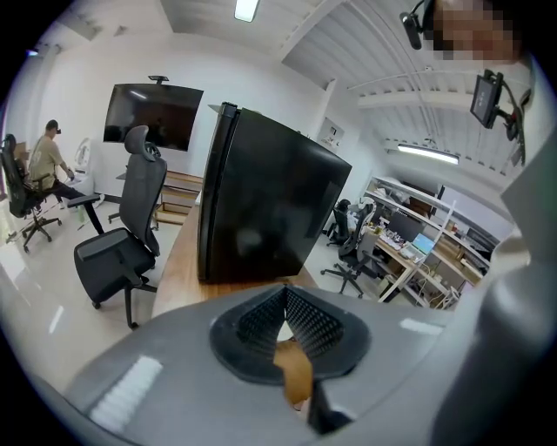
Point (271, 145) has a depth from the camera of 0.25 m.
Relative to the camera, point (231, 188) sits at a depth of 0.26 m.
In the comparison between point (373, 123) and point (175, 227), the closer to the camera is point (175, 227).
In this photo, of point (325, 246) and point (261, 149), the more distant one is point (325, 246).
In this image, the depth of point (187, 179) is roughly 1.46 m.
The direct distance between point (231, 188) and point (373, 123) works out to 3.55 m.
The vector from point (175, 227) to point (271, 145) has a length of 1.86 m.
